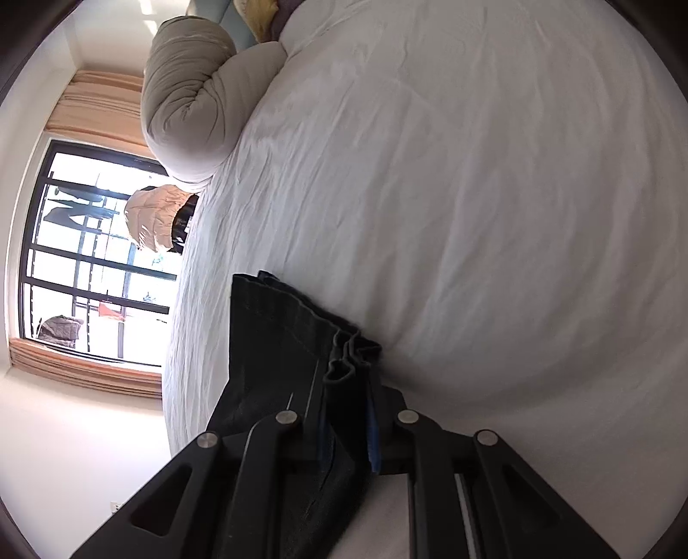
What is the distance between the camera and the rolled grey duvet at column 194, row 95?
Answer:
About 47 cm.
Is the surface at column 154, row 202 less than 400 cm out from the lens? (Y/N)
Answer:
Y.
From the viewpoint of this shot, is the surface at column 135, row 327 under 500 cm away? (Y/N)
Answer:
Y.
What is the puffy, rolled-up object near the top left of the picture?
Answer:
It looks like a rolled-up grey duvet or similar soft bedding.
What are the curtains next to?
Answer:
The curtains are next to the window, one on each side of it.
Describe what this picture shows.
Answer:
A gripper is holding a dark piece of clothing over a bed with a white sheet, in a sideways view of a room with rolled bedding and a bright window with clothes hanging outside.
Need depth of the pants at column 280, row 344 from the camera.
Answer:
About 19 cm.
